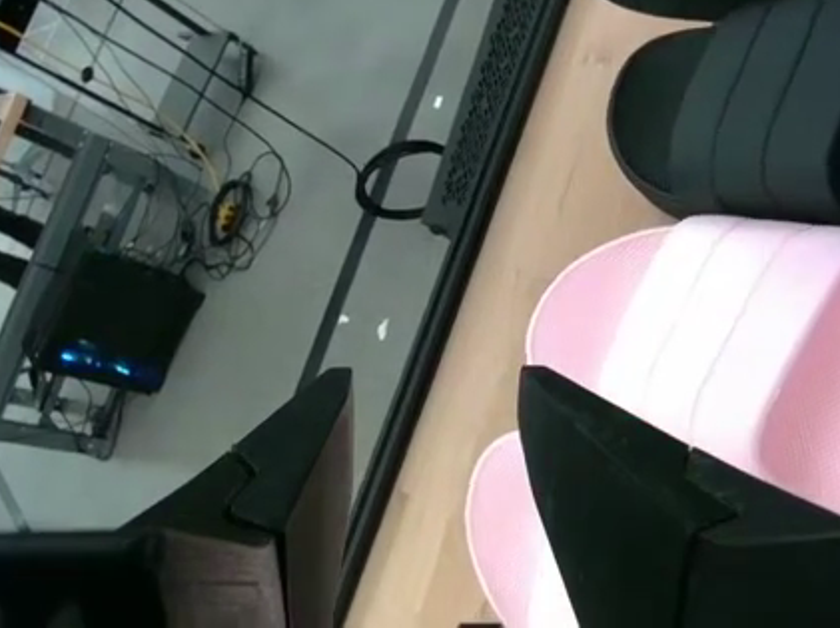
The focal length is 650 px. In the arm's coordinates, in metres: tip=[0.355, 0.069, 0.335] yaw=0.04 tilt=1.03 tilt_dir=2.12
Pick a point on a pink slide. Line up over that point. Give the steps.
Pink slide: pixel (783, 349)
Going straight down, the gripper lands at: (794, 545)
Error right in the image ≈ 0.041 m
Error up in the image ≈ 0.039 m
Image right, in the arm's axes = (cos(yaw), sin(yaw)) = (cos(0.04), sin(0.04)) = (0.999, 0.040)
Image up, in the arm's axes = (-sin(yaw), cos(yaw)) = (-0.040, 0.999)
Move = error right × image right + error up × image up = 0.041 × (0.999, 0.040) + 0.039 × (-0.040, 0.999) = (0.039, 0.041) m
New position = tip + move = (0.355, 0.069) + (0.039, 0.041) = (0.394, 0.110) m
Distance to move = √(0.039² + 0.041²) = 0.057 m
Lined up already (within 0.02 m)? 0.057 ≥ 0.02, so no
